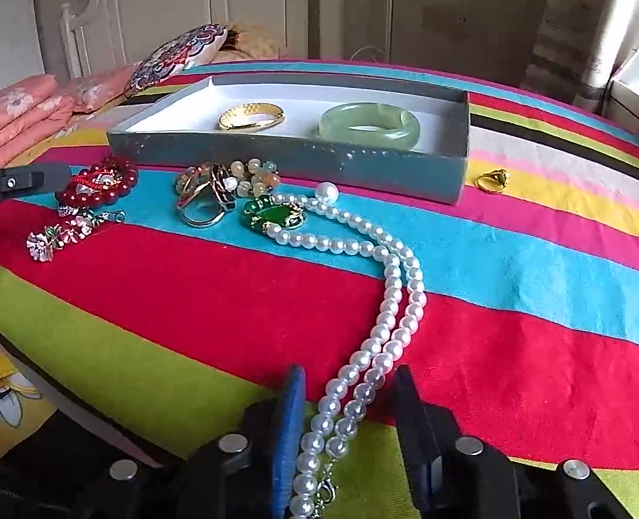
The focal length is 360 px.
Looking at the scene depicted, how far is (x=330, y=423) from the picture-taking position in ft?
0.368

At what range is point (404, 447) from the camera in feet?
0.262

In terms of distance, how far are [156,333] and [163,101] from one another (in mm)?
280

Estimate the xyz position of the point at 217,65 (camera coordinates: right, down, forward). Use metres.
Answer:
(-0.197, -0.370, 0.600)

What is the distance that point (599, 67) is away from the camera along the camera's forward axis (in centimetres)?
45.4

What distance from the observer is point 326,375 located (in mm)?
130

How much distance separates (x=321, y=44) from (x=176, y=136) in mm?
1084

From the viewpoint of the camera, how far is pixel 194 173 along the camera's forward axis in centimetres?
23.0

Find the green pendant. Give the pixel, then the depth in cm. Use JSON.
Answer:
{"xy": [276, 215], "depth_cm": 19.8}

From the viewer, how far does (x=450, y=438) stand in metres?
0.077

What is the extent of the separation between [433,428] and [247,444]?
46 mm

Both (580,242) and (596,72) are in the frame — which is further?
(596,72)

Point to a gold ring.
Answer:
(493, 178)

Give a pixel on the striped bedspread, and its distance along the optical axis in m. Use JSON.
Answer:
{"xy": [543, 371], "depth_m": 0.123}

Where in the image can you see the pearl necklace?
[384, 313]

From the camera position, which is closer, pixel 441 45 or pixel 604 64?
pixel 604 64

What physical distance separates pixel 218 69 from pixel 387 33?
71.8 centimetres

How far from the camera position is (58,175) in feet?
0.575

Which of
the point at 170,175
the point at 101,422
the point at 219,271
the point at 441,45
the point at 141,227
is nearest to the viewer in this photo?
the point at 101,422

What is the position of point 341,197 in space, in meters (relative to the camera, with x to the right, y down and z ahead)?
(0.013, -0.037, 0.218)

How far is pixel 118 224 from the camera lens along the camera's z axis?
0.703 ft
